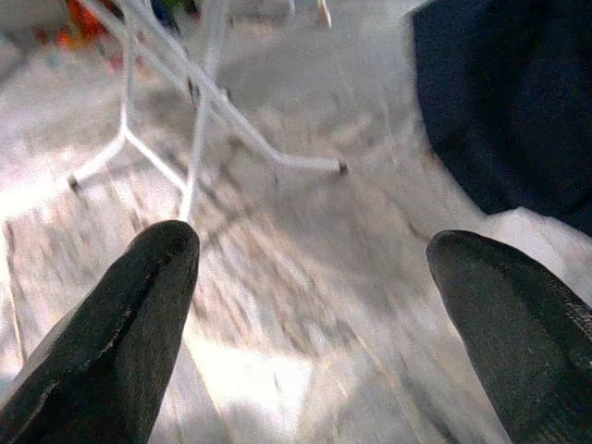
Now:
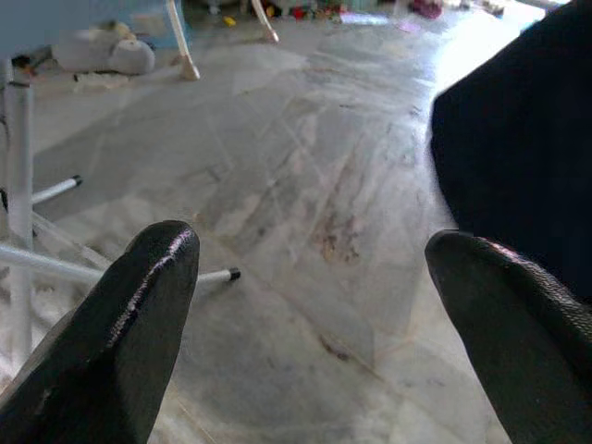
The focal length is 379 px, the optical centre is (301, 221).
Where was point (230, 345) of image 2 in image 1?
[332, 216]
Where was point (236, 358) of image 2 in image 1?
[335, 226]
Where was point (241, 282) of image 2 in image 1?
[347, 175]
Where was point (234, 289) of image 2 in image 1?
[340, 179]
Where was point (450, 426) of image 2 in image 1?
hidden
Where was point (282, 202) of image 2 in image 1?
[391, 121]
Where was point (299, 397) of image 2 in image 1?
[383, 260]
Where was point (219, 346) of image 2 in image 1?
[323, 216]
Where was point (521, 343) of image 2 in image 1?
on the gripper
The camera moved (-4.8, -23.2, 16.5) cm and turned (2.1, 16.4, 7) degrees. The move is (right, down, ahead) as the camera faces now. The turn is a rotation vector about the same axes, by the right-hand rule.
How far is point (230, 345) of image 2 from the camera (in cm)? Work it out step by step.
In image 1: (332, 216)
Lens distortion: small
With the camera's turn undone = (332, 216) rotated by (-2.1, -16.4, -7) degrees = (223, 233)
Disparity in y = 233 - 345 = -112 px
Pixels from centre = 233 - 221 = 12 px
Depth = (focal length · move down - pixels from centre · move ahead) / disparity = (379 · (-23.2) - 12 · 16.5) / (-112) = (-8792.8 - 198) / (-112) = -8990.8 / (-112) = 80.3 cm
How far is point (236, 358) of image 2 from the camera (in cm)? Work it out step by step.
In image 1: (335, 226)
Lens distortion: small
With the camera's turn undone = (335, 226) rotated by (-2.1, -16.4, -7) degrees = (227, 243)
Disparity in y = 243 - 358 = -115 px
Pixels from centre = 243 - 221 = 22 px
Depth = (focal length · move down - pixels from centre · move ahead) / disparity = (379 · (-23.2) - 22 · 16.5) / (-115) = (-8792.8 - 363) / (-115) = -9155.8 / (-115) = 79.6 cm
